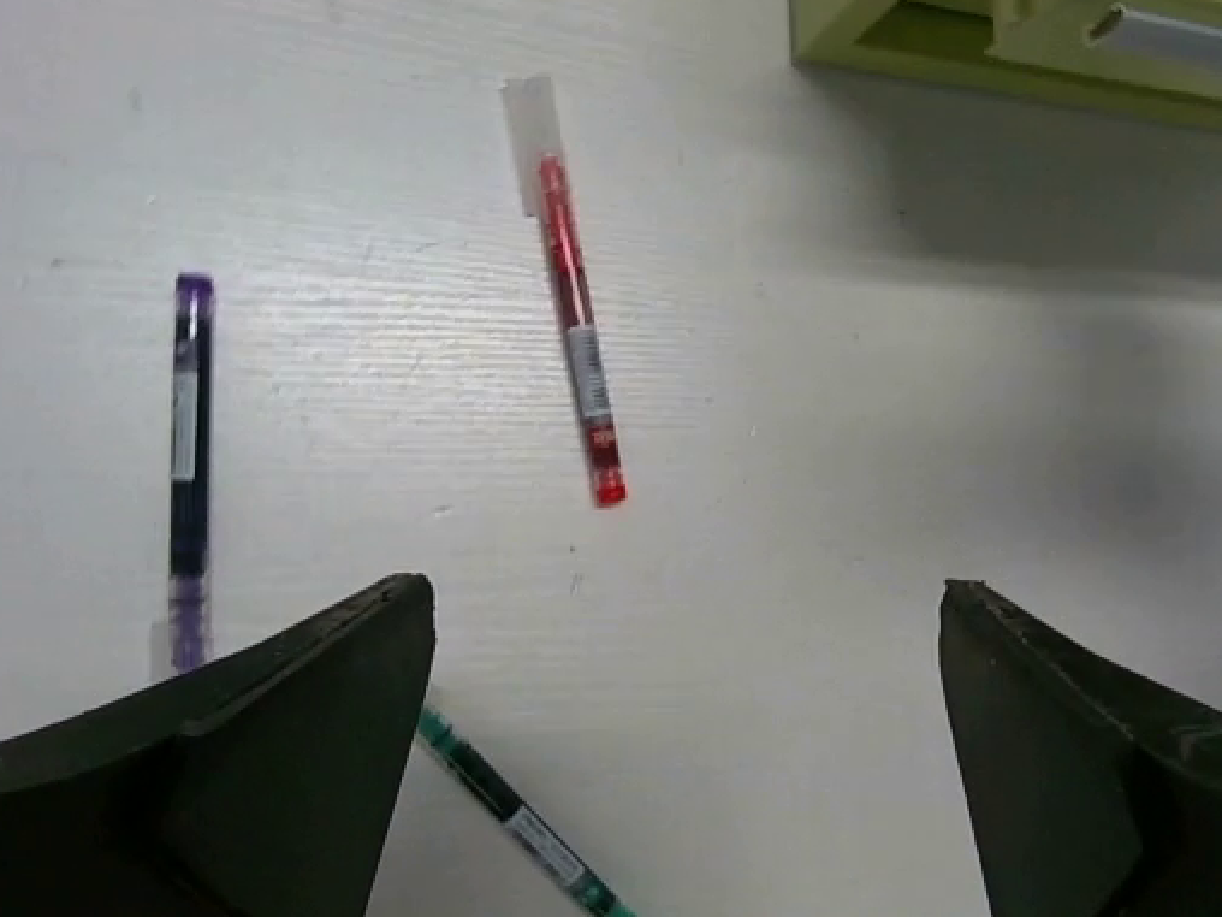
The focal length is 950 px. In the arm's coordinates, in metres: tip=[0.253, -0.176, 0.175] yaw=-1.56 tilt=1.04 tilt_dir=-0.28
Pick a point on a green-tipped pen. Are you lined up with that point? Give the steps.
Green-tipped pen: pixel (530, 833)
Spot straight below the gripper: (477, 585)
Gap right in the picture ≈ 0.016 m
Gap up in the picture ≈ -0.077 m
Picture right, in the arm's axes = (cos(yaw), sin(yaw)) = (cos(-1.56), sin(-1.56)) = (0.011, -1.000)
Picture up, in the arm's axes = (-sin(yaw), cos(yaw)) = (1.000, 0.011)
Move = gap right · picture right + gap up · picture up = 0.016 · (0.011, -1.000) + (-0.077) · (1.000, 0.011) = (-0.077, -0.017) m
Target = tip + move = (0.253, -0.176) + (-0.077, -0.017) = (0.176, -0.193) m
Distance to move = √((-0.077)² + (-0.017)²) = 0.079 m
Lined up (within 0.02 m)? 0.079 ≥ 0.02, so no
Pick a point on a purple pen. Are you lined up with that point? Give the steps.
Purple pen: pixel (188, 460)
Spot straight below the gripper: (477, 585)
Gap right in the picture ≈ -0.082 m
Gap up in the picture ≈ 0.035 m
Picture right, in the arm's axes = (cos(yaw), sin(yaw)) = (cos(-1.56), sin(-1.56)) = (0.011, -1.000)
Picture up, in the arm's axes = (-sin(yaw), cos(yaw)) = (1.000, 0.011)
Move = gap right · picture right + gap up · picture up = -0.082 · (0.011, -1.000) + 0.035 · (1.000, 0.011) = (0.034, 0.082) m
Target = tip + move = (0.253, -0.176) + (0.034, 0.082) = (0.287, -0.094) m
Distance to move = √(0.034² + 0.082²) = 0.089 m
Lined up (within 0.02 m)? 0.089 ≥ 0.02, so no
